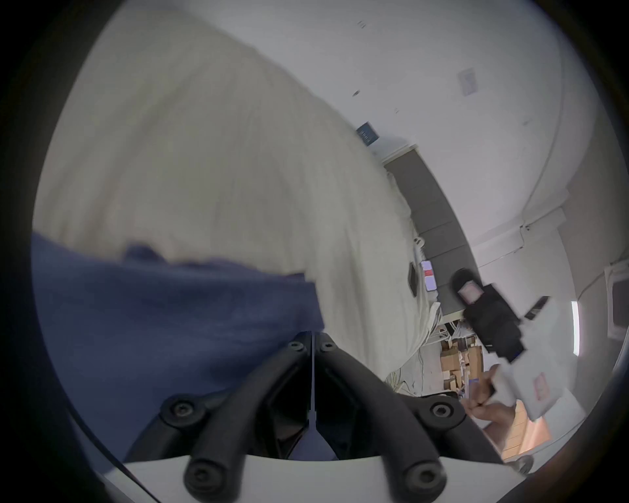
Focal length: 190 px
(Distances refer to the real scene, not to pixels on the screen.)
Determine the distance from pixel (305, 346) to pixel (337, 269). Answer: 7.0 in
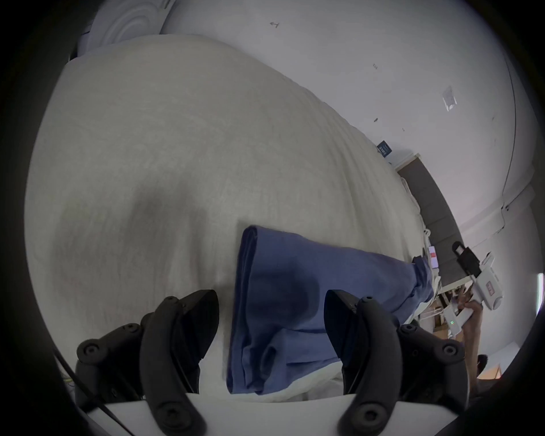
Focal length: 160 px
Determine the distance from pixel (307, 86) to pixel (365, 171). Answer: 30.9 in
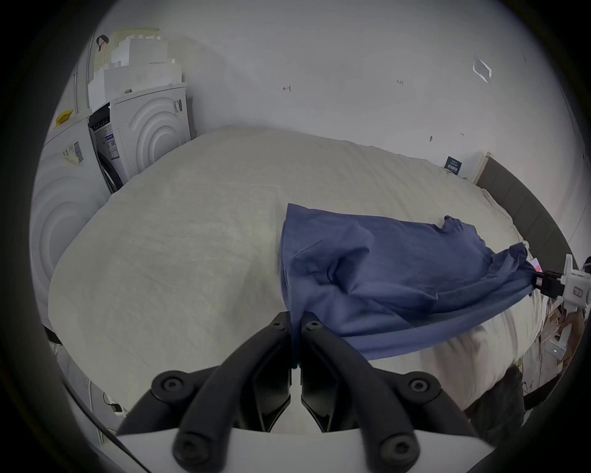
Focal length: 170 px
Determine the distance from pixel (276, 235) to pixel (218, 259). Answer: 4.3 in
